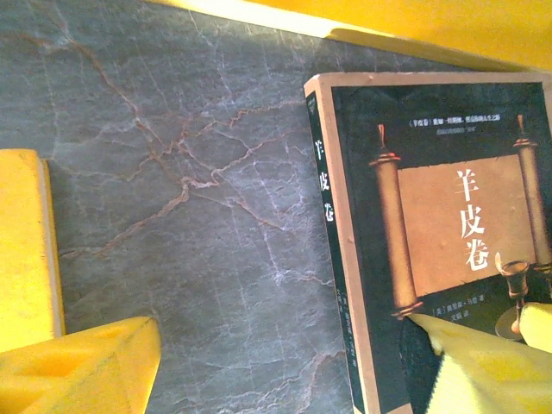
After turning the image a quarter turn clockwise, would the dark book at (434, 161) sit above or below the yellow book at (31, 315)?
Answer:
below
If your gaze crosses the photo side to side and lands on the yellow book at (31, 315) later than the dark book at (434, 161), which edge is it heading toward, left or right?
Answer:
left
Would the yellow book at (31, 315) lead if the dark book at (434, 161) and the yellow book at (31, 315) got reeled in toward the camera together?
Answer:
yes
